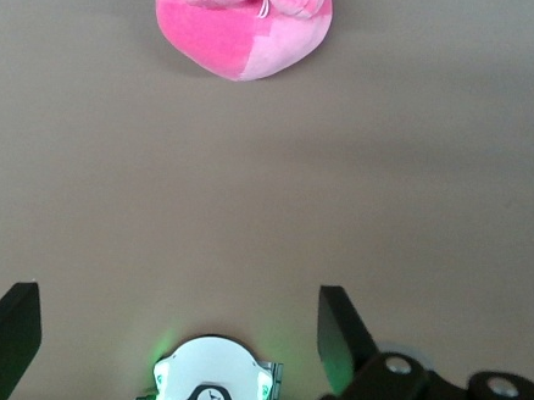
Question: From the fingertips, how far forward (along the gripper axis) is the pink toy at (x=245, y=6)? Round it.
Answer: approx. 0.27 meters

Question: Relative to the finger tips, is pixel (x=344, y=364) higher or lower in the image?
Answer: lower

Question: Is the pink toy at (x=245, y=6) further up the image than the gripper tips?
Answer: yes

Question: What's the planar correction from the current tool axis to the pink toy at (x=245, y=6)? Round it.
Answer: 0.04 meters to the right / 0.15 meters up

